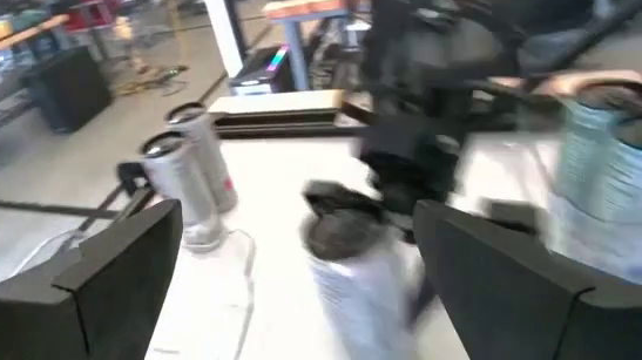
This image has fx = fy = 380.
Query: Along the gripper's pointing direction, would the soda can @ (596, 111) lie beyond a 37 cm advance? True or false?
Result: false
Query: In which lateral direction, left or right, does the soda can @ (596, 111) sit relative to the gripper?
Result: Going by the photo, right.
